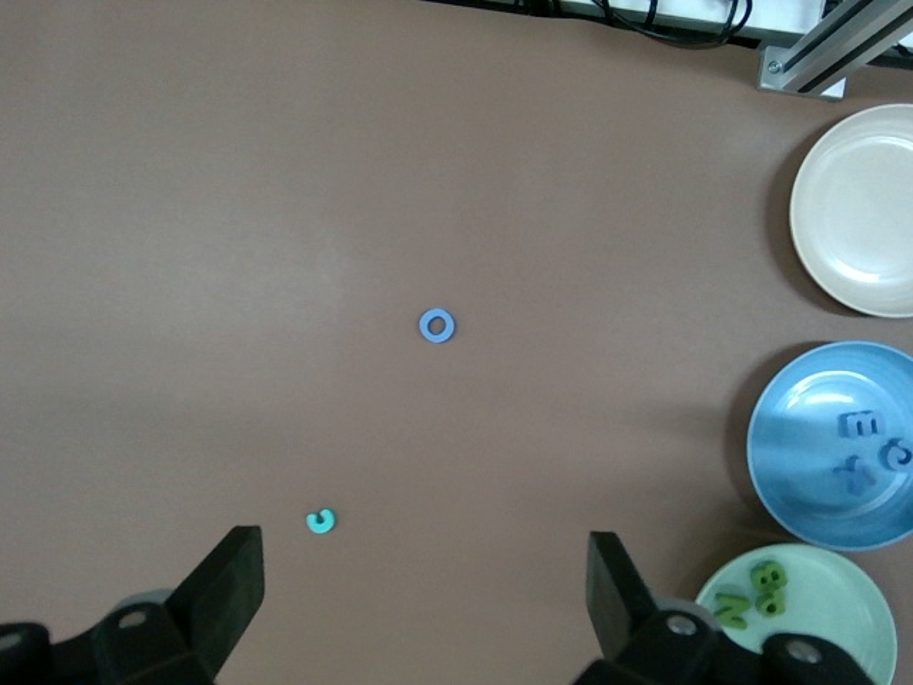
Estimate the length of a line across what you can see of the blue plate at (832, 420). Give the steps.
Actual size ≈ 19.2 cm
Opposite edges: (830, 344), (830, 547)
Size in the image = 547 - 344 = 203 px
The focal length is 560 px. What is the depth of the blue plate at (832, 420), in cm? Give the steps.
Distance = focal length × actual size / size in the image = 560 × 19.2 / 203 = 53.0 cm
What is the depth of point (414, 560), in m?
0.542
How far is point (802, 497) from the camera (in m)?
0.534
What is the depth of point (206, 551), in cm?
54.4
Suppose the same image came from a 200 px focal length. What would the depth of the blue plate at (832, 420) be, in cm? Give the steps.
Distance = focal length × actual size / size in the image = 200 × 19.2 / 203 = 18.9 cm
